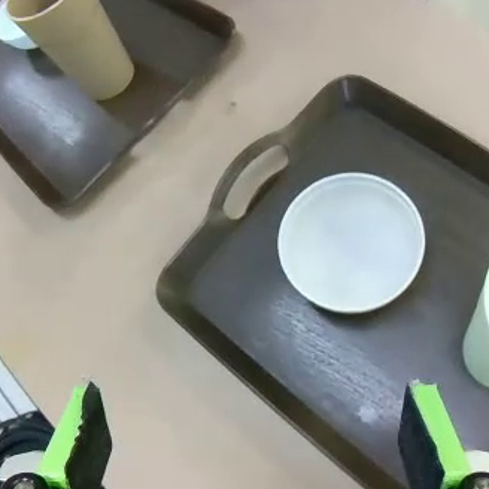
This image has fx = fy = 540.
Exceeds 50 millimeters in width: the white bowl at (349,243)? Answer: yep
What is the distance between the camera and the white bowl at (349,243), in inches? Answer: 17.6 inches
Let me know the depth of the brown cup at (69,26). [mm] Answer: 470 millimeters
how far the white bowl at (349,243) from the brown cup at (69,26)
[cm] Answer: 33.1 centimeters
